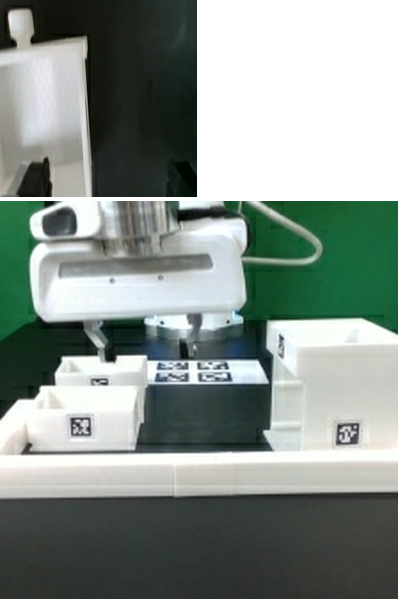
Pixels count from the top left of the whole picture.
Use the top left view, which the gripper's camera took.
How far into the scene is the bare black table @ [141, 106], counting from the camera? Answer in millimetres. Approximately 171 mm.
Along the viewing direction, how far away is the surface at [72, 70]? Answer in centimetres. Approximately 15.8 cm.
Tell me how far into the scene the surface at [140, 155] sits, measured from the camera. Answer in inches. Approximately 7.1 in.
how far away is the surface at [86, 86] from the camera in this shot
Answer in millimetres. Approximately 161 mm.
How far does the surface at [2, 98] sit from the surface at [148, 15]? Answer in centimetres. Approximately 16.9 cm.
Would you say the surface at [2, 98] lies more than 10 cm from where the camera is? Yes.
